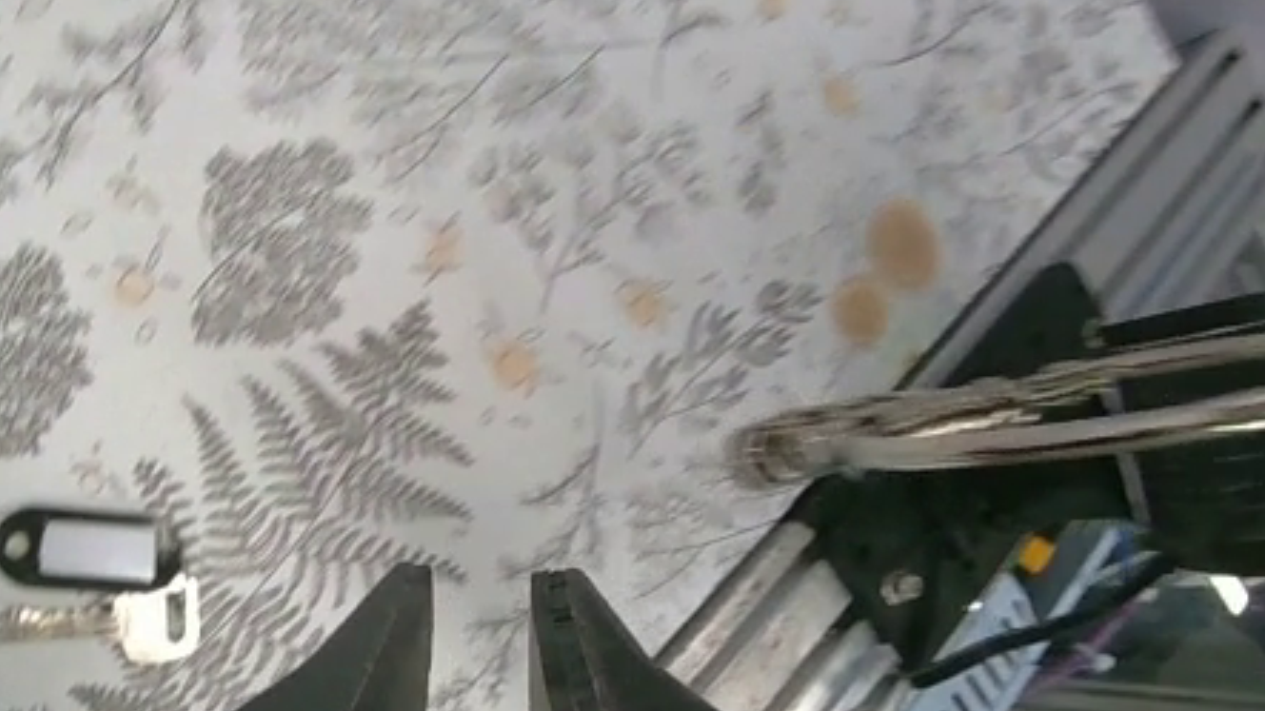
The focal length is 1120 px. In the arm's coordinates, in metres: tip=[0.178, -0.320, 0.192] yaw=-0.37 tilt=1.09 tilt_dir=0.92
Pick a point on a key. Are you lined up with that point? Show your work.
Key: at (155, 626)
Going straight down, the gripper lands at: (168, 605)
Offset right in the image ≈ -0.003 m
Offset up in the image ≈ -0.006 m
Image right, in the arm's axes = (cos(yaw), sin(yaw)) = (cos(-0.37), sin(-0.37)) = (0.932, -0.362)
Image up, in the arm's axes = (-sin(yaw), cos(yaw)) = (0.362, 0.932)
Move = offset right × image right + offset up × image up = -0.003 × (0.932, -0.362) + (-0.006) × (0.362, 0.932) = (-0.005, -0.005) m
New position = tip + move = (0.178, -0.320) + (-0.005, -0.005) = (0.173, -0.325) m
Distance to move = √((-0.005)² + (-0.005)²) = 0.007 m
Lined up (within 0.02 m)? 0.007 < 0.02, so yes
